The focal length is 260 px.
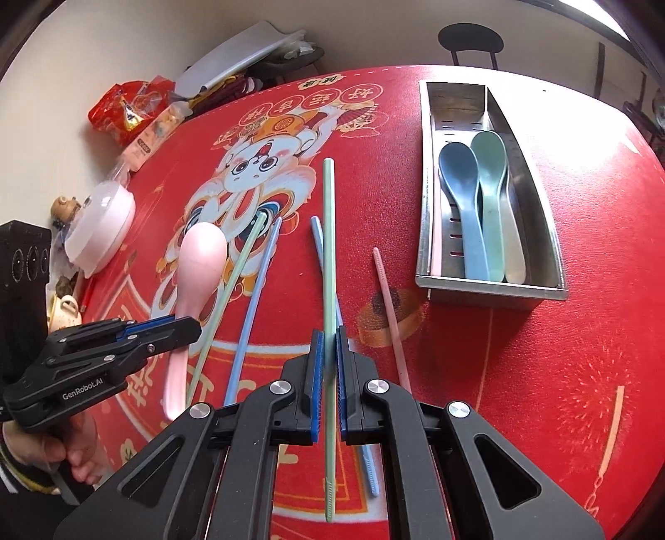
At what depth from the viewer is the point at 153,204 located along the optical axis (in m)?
0.404

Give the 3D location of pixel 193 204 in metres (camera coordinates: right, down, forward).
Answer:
(-0.200, -0.107, 0.334)

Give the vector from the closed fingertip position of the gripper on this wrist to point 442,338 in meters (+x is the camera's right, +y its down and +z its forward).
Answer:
(0.074, 0.004, 0.025)

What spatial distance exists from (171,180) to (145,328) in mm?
410

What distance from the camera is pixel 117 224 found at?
0.361 meters

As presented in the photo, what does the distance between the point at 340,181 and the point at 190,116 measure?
811mm

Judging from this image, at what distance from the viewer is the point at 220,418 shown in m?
0.069

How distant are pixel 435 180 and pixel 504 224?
76 millimetres

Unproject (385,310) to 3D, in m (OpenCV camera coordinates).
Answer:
(0.040, 0.023, 0.175)

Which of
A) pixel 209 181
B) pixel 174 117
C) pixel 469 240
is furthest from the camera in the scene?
pixel 174 117

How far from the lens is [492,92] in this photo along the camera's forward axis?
0.195 m

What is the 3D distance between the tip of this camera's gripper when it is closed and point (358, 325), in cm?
5.3

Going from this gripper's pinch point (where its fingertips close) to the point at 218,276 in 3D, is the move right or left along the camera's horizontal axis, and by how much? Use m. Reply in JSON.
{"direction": "left", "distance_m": 0.079}

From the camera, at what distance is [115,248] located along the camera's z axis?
1.226 feet

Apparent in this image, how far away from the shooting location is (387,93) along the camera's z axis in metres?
0.318

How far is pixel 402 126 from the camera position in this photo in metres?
0.265

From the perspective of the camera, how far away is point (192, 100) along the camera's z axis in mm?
648

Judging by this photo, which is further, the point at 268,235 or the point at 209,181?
the point at 209,181

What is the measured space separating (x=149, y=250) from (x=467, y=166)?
42.6 centimetres

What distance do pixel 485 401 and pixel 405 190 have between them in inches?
7.30

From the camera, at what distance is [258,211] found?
0.269 metres

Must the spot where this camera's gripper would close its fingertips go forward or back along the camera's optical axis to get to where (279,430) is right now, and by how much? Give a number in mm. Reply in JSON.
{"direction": "back", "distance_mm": 65}

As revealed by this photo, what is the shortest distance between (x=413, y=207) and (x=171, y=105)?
2.903 feet

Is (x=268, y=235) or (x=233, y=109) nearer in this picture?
(x=268, y=235)

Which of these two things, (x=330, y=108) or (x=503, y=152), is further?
(x=330, y=108)

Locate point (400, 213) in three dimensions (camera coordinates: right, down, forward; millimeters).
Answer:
(62, -54, 209)

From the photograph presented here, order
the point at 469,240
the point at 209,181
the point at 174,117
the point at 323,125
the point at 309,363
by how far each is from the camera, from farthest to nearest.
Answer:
the point at 174,117, the point at 209,181, the point at 323,125, the point at 469,240, the point at 309,363
